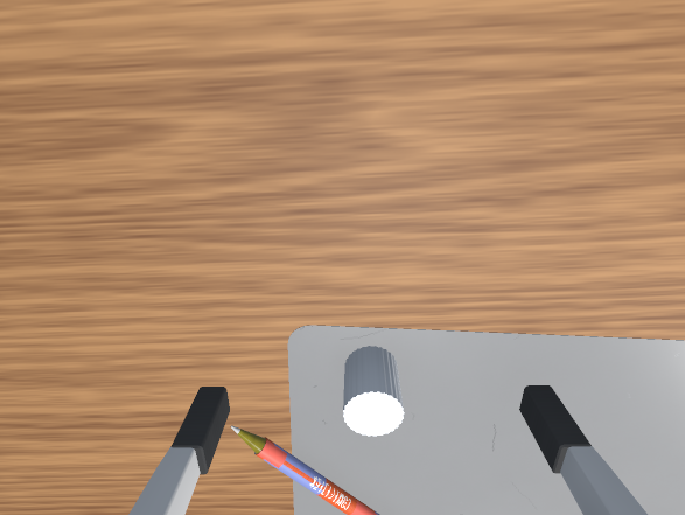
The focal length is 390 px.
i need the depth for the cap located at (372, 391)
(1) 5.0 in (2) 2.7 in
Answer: (1) 5.0 in
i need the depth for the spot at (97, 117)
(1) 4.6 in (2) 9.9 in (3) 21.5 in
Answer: (1) 4.6 in
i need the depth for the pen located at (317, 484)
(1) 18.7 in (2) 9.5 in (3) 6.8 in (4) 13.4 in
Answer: (3) 6.8 in
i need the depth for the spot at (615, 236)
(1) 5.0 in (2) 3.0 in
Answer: (1) 5.0 in
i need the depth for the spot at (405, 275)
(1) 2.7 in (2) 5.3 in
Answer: (2) 5.3 in
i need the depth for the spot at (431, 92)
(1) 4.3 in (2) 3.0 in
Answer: (1) 4.3 in
